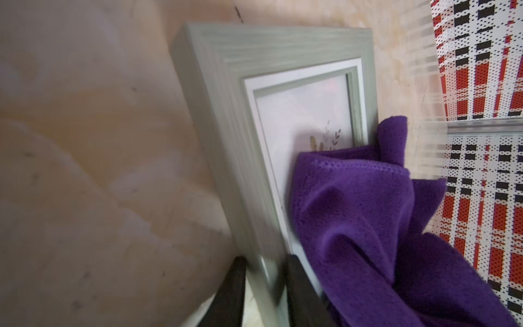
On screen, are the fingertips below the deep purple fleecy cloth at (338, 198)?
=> Yes
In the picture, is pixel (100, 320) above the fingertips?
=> No
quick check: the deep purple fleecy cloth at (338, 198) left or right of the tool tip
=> Right
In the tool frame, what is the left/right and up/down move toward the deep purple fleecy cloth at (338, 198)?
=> 4.3 centimeters to the right, 2.4 centimeters up
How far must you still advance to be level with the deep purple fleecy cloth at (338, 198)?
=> 2.2 centimeters
